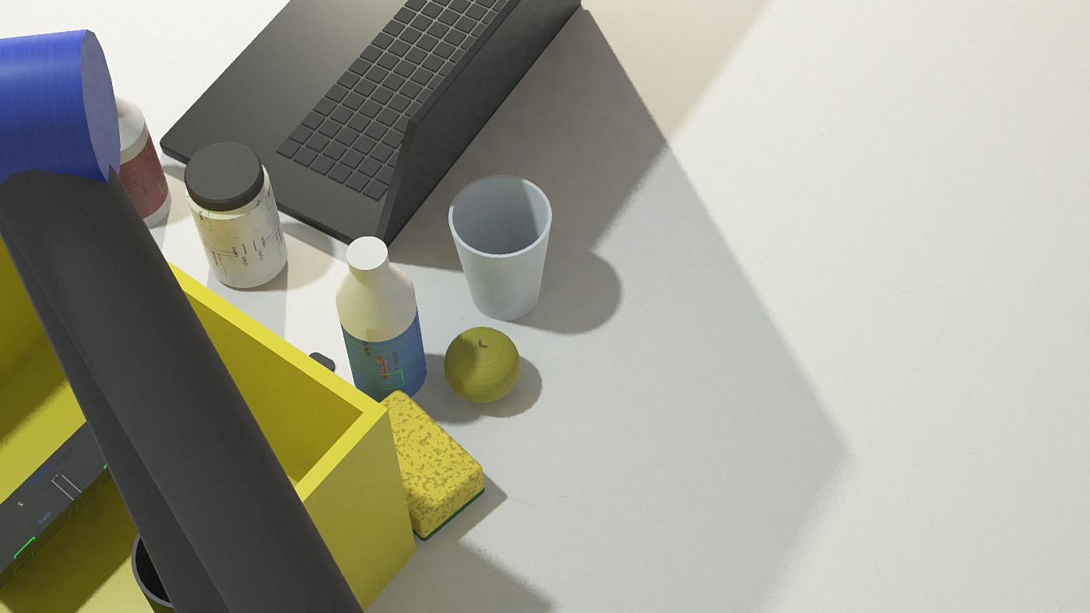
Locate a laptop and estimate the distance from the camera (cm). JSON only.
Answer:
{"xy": [360, 99], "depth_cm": 143.1}

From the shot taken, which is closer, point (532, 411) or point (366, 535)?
point (366, 535)

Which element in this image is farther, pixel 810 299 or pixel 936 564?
pixel 810 299

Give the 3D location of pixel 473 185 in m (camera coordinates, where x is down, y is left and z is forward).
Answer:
(-0.098, 0.058, 1.253)

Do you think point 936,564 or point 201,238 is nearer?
point 936,564

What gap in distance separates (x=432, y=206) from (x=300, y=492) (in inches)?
17.83

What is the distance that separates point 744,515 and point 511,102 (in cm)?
46.4

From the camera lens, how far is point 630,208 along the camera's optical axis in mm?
1373

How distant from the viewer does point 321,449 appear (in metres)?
1.124

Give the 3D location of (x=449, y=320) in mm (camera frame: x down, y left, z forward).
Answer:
(12, 81, 1311)

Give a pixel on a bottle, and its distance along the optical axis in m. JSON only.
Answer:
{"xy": [381, 324], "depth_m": 1.154}

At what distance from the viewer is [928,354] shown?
128.6 centimetres

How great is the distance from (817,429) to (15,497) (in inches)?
24.26

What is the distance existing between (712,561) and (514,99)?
49.2 cm

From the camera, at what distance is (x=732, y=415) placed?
49.48 inches

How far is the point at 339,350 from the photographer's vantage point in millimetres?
1297

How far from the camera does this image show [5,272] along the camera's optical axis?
1210 mm

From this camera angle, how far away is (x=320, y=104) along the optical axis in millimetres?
1429

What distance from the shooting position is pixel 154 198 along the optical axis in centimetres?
135.0
